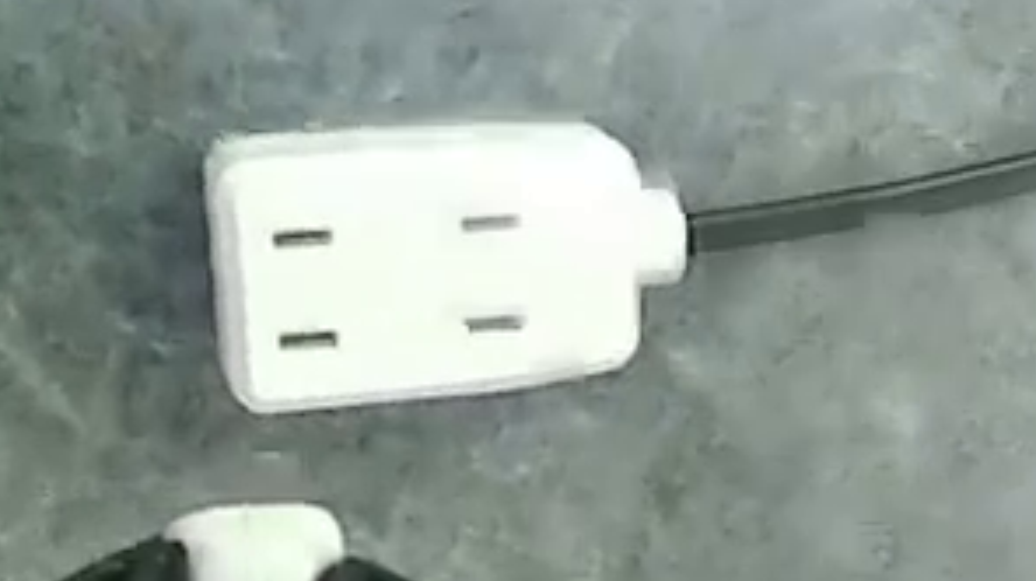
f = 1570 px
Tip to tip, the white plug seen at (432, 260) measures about 0.06 m.
